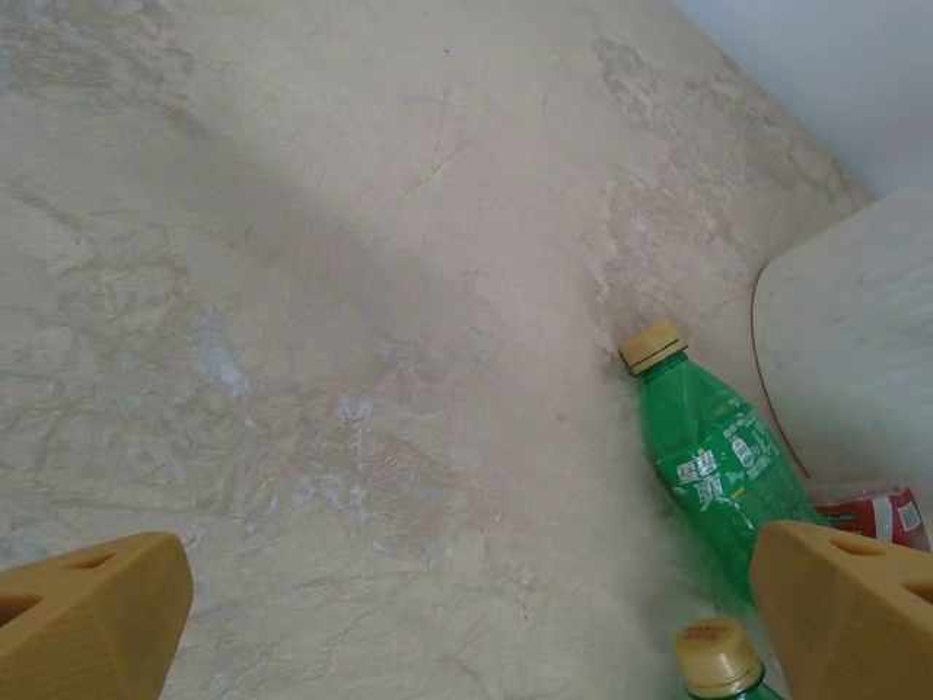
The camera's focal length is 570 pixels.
[request] Measuring the green bottle at (720,463)'s sideways offset from the gripper along the camera's right-to-left axis, is it negative or positive?
[reply] negative
[request] Could the gripper sweep through the whole right half of the photo and hit the green bottle at (720,463)?
[reply] yes
[request] Relative to the yellow cap at (717,656), is the camera's pointing error a rightward one?
[reply] no
